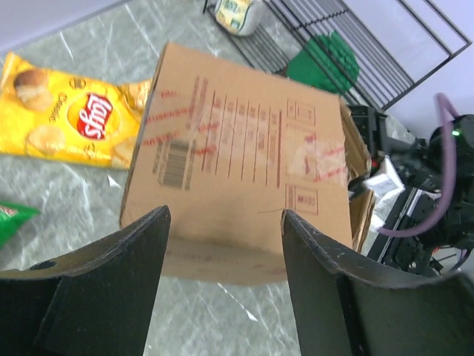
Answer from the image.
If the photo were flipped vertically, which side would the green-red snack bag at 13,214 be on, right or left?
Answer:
Left.
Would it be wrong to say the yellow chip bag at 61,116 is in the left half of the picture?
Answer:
No.
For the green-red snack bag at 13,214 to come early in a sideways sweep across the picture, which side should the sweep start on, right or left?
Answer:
Left.
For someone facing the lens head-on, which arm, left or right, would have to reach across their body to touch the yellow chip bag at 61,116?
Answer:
Left.
